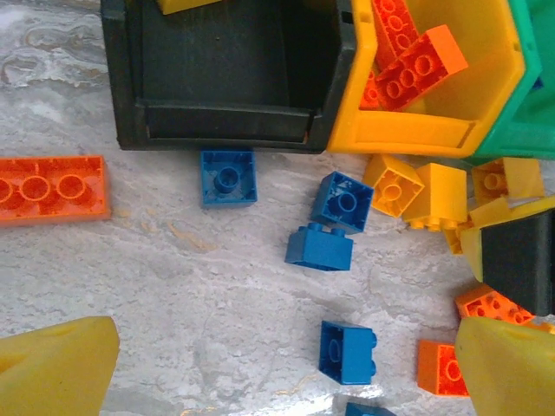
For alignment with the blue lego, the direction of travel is right.
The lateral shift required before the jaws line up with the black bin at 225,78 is 1.6 inches left.
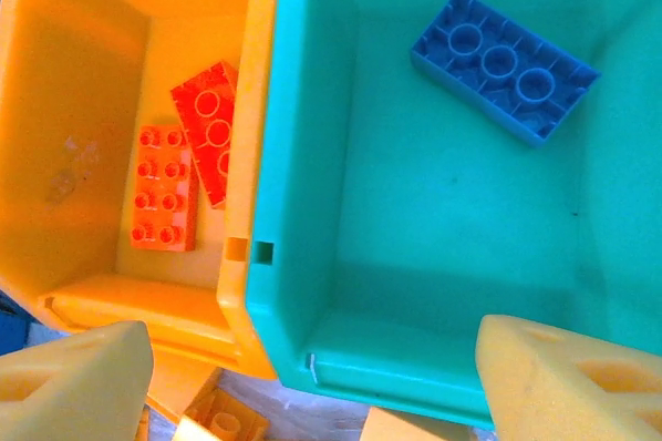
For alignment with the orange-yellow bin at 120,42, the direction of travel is left.
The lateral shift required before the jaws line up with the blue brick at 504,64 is 3.0 inches right.
